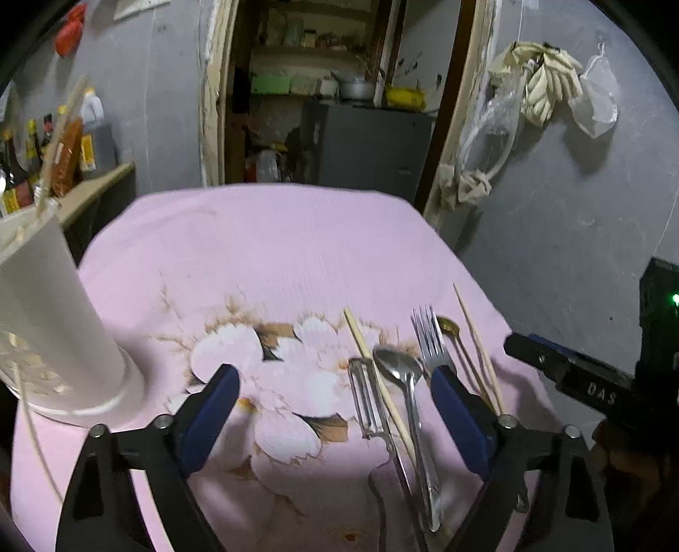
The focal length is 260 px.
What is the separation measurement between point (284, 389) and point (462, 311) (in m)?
0.183

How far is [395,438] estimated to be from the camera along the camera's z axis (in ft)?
0.444

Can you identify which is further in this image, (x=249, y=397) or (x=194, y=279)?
(x=194, y=279)

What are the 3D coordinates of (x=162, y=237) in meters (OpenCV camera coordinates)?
(-0.184, -0.062, 0.231)

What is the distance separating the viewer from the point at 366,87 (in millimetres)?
982

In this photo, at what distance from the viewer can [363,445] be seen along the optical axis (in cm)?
13.1

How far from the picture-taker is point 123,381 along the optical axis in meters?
0.112

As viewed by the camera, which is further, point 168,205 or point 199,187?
point 199,187

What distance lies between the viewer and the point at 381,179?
3.521 ft

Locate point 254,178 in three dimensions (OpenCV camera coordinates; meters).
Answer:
(-0.482, -0.704, 1.406)

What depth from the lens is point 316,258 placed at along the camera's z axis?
25.4cm

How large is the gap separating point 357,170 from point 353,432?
107.0 cm

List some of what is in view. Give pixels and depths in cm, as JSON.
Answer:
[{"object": "silver fork", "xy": [427, 340], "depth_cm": 20.3}, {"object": "pink floral tablecloth", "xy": [263, 238], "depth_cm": 26.2}]

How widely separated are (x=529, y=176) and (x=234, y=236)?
0.750 m

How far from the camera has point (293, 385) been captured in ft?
0.514

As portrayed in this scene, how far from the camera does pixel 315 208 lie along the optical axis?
33.2 centimetres

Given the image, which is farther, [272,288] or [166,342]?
[272,288]

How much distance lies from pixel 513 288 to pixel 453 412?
0.740 meters
